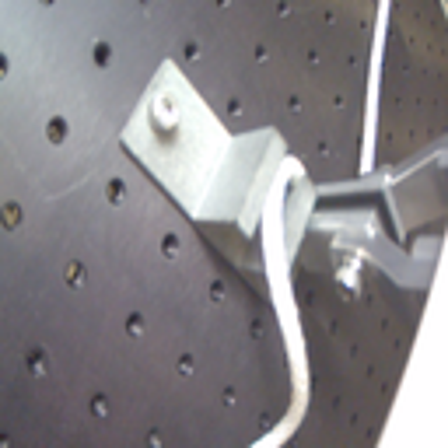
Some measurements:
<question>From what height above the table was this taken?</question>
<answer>approximately 11.5cm</answer>
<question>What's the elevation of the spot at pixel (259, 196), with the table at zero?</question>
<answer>approximately 2.8cm</answer>
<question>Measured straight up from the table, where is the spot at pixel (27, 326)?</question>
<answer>approximately 0.0cm</answer>
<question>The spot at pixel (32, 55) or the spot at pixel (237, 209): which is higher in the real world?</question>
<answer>the spot at pixel (237, 209)</answer>
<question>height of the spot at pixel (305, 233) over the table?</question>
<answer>approximately 2.7cm</answer>
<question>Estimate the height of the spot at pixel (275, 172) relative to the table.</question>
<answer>approximately 2.8cm</answer>
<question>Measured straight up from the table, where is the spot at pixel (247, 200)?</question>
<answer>approximately 2.8cm</answer>
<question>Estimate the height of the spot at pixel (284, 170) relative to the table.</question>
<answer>approximately 2.8cm</answer>
